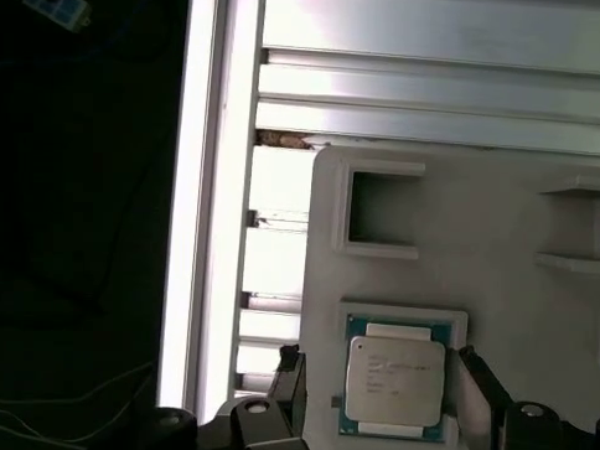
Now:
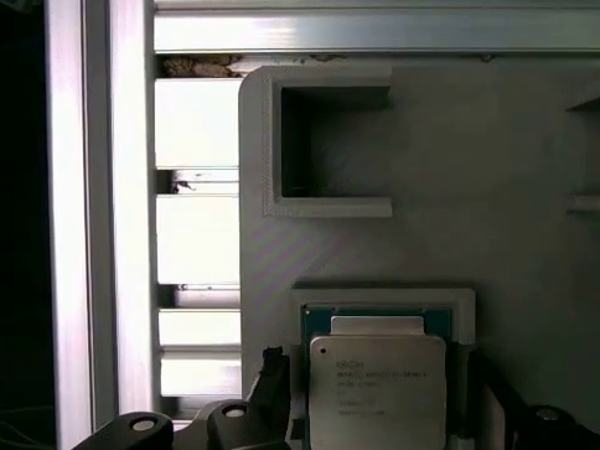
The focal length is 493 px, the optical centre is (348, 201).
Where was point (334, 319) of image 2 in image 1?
[369, 325]
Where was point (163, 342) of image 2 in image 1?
[241, 334]
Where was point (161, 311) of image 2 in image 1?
[242, 311]
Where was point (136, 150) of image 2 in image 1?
[236, 196]
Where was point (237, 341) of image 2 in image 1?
[295, 337]
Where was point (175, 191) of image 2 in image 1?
[257, 225]
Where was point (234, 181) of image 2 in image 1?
[300, 221]
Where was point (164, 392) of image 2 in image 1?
[238, 370]
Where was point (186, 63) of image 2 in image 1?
[275, 135]
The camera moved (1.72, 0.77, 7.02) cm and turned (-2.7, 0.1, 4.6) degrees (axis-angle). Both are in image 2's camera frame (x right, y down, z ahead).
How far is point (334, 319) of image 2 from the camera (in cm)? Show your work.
Match in image 1: (369, 325)
Lens distortion: small
Without the rotation = (369, 325) rotated by (2.7, -0.1, -4.6) degrees = (377, 299)
Disparity in x = 377 − 334 = 43 px
Pixels from centre = 377 − 348 = 29 px
Depth = (focal length × move right − pixels from centre × move ahead) / disparity = (493 × 1.72 − 29 × 7.02) / 43 = (847.96 − 203.58) / 43 = 644.38 / 43 = 15.0 cm
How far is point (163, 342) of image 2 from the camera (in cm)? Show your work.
Match in image 1: (241, 334)
Lens distortion: small
Without the rotation = (241, 334) rotated by (2.7, -0.1, -4.6) degrees = (251, 317)
Disparity in x = 251 − 163 = 88 px
Pixels from centre = 251 − 348 = -97 px
Depth = (focal length × move right − pixels from centre × move ahead) / disparity = (493 × 1.72 − (-97) × 7.02) / 88 = (847.96 − (-680.94)) / 88 = 1528.9 / 88 = 17.4 cm
